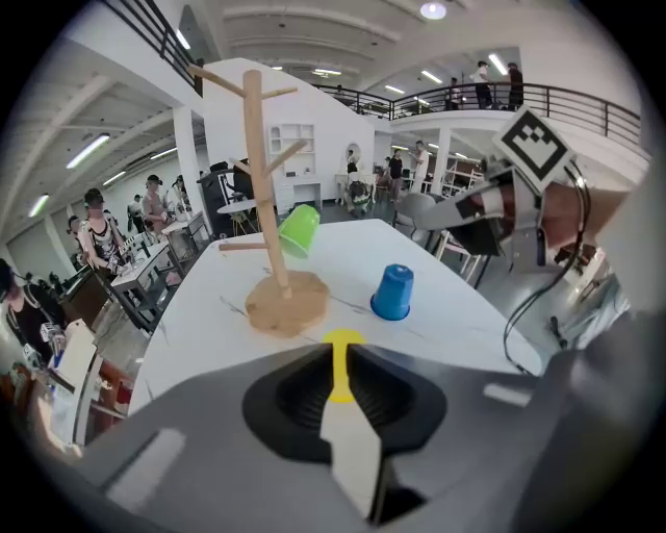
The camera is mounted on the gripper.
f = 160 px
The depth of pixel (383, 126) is 4.28m.
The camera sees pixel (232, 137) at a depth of 2.30m.
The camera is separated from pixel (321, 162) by 3.27m.
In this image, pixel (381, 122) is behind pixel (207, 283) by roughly 3.85m.
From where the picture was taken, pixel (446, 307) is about 0.27m away.
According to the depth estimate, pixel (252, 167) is 0.15m from the camera.
